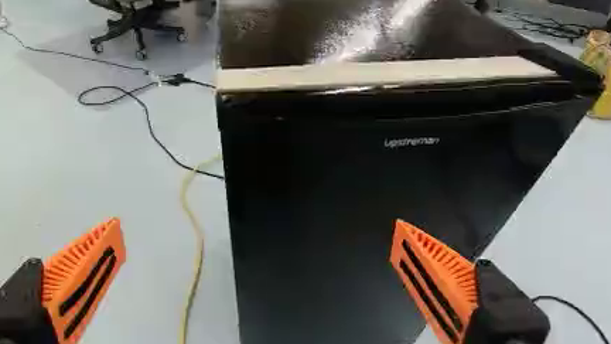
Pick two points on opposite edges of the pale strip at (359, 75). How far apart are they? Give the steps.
Physical span ≈ 41.0 cm
Endpoints: (215, 81), (549, 69)
Apparent span = √((549 − 215)² + (81 − 69)²) = 334 px
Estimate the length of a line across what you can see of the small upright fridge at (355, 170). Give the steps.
Physical span ≈ 44.9 cm
Endpoints: (227, 180), (557, 155)
Apparent span = √((557 − 227)² + (180 − 155)²) = 331 px
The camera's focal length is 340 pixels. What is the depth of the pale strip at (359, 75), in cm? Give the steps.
Distance = focal length × physical span / apparent span = 340 × 41.0 / 334 = 41.7 cm
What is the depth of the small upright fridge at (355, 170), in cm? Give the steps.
Distance = focal length × physical span / apparent span = 340 × 44.9 / 331 = 46.1 cm
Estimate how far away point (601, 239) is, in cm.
117.2
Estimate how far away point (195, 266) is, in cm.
107.4
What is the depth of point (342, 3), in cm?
60.2
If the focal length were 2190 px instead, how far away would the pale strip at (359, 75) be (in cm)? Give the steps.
Distance = focal length × physical span / apparent span = 2190 × 41.0 / 334 = 268.8 cm
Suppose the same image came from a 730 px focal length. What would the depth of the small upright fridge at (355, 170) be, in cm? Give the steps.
Distance = focal length × physical span / apparent span = 730 × 44.9 / 331 = 99.0 cm
